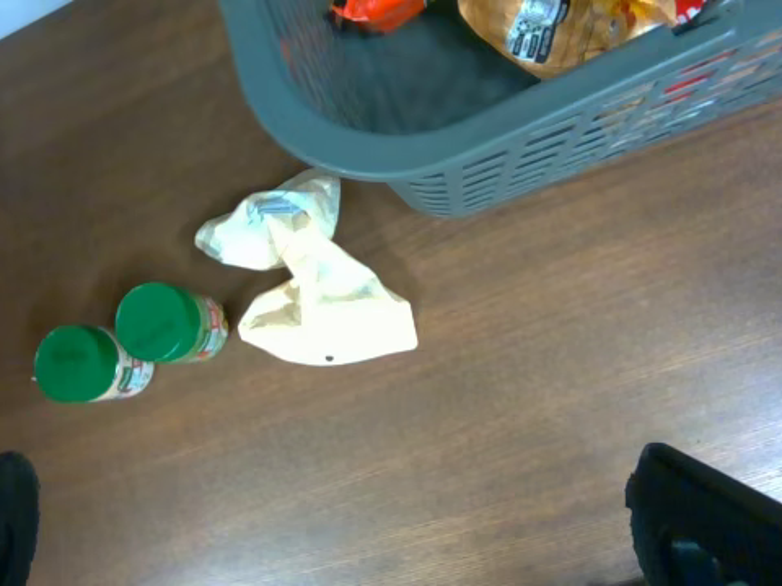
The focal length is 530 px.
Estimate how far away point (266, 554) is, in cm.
47.6
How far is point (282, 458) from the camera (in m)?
0.48
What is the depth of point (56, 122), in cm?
58.5
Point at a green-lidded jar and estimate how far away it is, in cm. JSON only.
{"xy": [171, 326], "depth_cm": 43.1}
